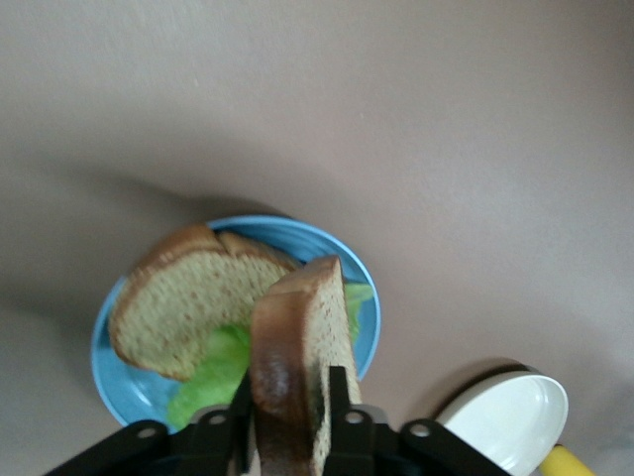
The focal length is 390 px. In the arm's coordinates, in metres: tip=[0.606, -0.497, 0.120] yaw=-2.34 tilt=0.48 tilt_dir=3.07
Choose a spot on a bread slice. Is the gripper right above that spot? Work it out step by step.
Bread slice: at (201, 280)
Spot straight below the gripper: (257, 284)
Gap right in the picture ≈ -0.033 m
Gap up in the picture ≈ 0.014 m
Picture right, in the arm's axes = (cos(yaw), sin(yaw)) = (cos(-2.34), sin(-2.34)) = (-0.696, -0.718)
Picture up, in the arm's axes = (-sin(yaw), cos(yaw)) = (0.718, -0.696)
Move = gap right × picture right + gap up × picture up = -0.033 × (-0.696, -0.718) + 0.014 × (0.718, -0.696) = (0.033, 0.014) m
Goal = tip + move = (0.606, -0.497) + (0.033, 0.014) = (0.639, -0.483) m
Distance to move = √(0.033² + 0.014²) = 0.036 m
Lined up (within 0.02 m)? 0.036 ≥ 0.02, so no
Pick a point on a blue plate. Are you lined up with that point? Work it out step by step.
Blue plate: at (135, 394)
Spot straight below the gripper: (257, 284)
Gap right in the picture ≈ -0.090 m
Gap up in the picture ≈ -0.081 m
Picture right, in the arm's axes = (cos(yaw), sin(yaw)) = (cos(-2.34), sin(-2.34)) = (-0.696, -0.718)
Picture up, in the arm's axes = (-sin(yaw), cos(yaw)) = (0.718, -0.696)
Move = gap right × picture right + gap up × picture up = -0.090 × (-0.696, -0.718) + (-0.081) × (0.718, -0.696) = (0.004, 0.121) m
Goal = tip + move = (0.606, -0.497) + (0.004, 0.121) = (0.610, -0.376) m
Distance to move = √(0.004² + 0.121²) = 0.121 m
Lined up (within 0.02 m)? 0.121 ≥ 0.02, so no
